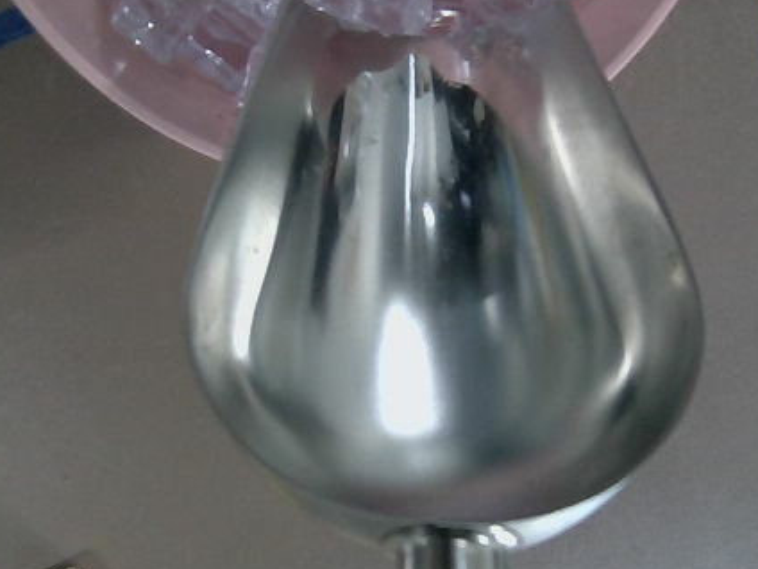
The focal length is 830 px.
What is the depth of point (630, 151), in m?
0.16
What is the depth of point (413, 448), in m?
0.13
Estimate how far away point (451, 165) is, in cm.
14.0
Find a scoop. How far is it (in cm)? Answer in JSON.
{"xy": [440, 292], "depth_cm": 13.5}
